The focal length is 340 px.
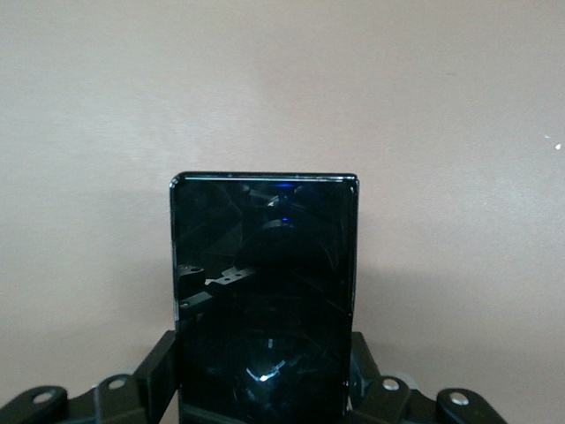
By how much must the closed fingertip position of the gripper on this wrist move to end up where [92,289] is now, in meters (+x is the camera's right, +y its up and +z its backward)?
(-0.094, 0.023, -0.019)

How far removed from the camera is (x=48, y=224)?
7.11 inches

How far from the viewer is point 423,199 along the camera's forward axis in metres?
0.203

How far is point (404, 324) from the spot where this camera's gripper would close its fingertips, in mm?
89

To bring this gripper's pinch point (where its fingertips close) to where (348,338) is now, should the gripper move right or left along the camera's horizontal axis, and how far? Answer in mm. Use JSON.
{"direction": "right", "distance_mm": 35}

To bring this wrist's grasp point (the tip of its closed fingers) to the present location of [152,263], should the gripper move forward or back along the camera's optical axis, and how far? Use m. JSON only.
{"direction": "forward", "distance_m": 0.023}

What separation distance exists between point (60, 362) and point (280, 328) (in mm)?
131

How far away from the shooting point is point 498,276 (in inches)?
8.17

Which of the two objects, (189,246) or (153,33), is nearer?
(189,246)

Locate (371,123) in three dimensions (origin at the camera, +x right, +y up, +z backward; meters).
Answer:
(0.050, 0.054, -0.200)

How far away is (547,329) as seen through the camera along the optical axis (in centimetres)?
21.1

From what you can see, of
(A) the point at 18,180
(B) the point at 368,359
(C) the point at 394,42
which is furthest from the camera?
(C) the point at 394,42

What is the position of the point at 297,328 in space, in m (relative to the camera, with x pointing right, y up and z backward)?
(0.005, -0.045, -0.136)

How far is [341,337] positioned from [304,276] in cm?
2.9

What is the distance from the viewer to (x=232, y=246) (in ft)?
0.433

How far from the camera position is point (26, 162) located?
0.179m

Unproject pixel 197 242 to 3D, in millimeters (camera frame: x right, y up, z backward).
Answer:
(-34, -10, -132)

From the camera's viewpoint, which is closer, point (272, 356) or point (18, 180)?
point (272, 356)

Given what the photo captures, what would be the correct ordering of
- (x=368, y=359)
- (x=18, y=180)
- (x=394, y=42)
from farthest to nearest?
(x=394, y=42) > (x=18, y=180) > (x=368, y=359)

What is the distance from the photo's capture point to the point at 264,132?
0.194 meters

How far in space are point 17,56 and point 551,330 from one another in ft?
1.131

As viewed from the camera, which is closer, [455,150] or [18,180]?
[18,180]

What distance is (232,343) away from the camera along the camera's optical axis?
13.8 centimetres

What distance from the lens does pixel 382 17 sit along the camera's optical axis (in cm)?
20.1

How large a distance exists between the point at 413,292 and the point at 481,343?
0.054m

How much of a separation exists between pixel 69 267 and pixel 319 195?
0.471 feet
